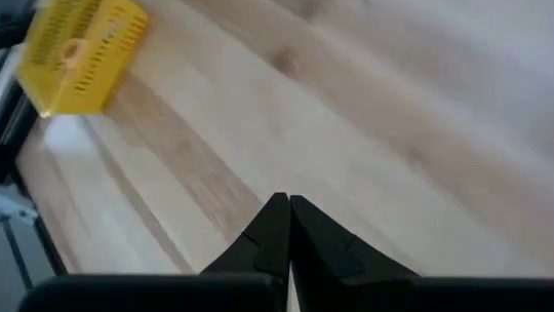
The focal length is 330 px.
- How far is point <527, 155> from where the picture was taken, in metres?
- 0.190 metres
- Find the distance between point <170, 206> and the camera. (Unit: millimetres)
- 309 millimetres
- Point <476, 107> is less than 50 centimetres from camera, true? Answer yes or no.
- Yes
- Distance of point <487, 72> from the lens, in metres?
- 0.203 metres
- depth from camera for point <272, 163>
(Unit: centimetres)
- 26.4 centimetres
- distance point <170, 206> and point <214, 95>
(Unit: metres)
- 0.112 metres
